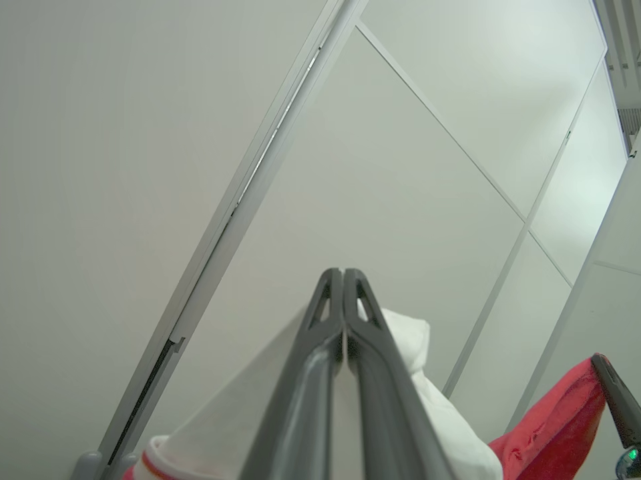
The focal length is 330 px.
Give me the range from the camera to pixel (496, 72). I need it in mm. Answer: 913 mm
Can you measure pixel (249, 313) to pixel (496, 72), in mm? Answer: 949 mm
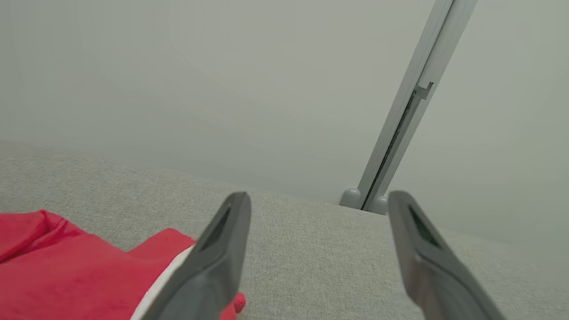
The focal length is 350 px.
Give me the range from the camera to pixel (469, 137). I need it in mm. Answer: 678 mm
Can you measure pixel (464, 249) to pixel (469, 137), in mm? Answer: 363 mm
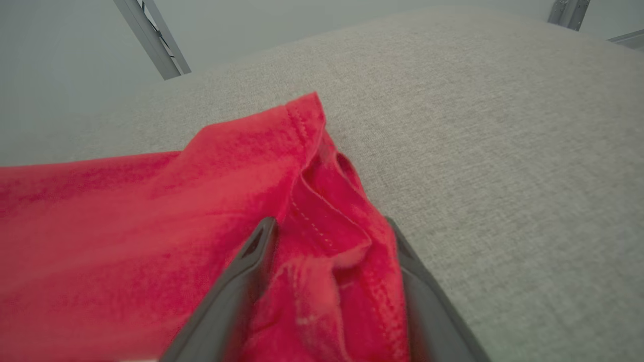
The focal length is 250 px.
Give me the range from the camera to pixel (591, 339). I need it in mm. Answer: 66 mm
Can you measure pixel (175, 31) to pixel (591, 339), in mm? Answer: 685 mm
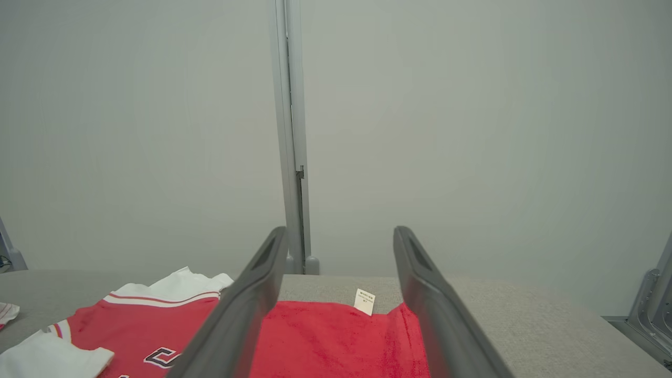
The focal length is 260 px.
Give me the range from the camera to pixel (245, 235). I need it in mm. Answer: 732 mm
Can you measure pixel (382, 96) to pixel (574, 273), in mm? Answer: 682 mm
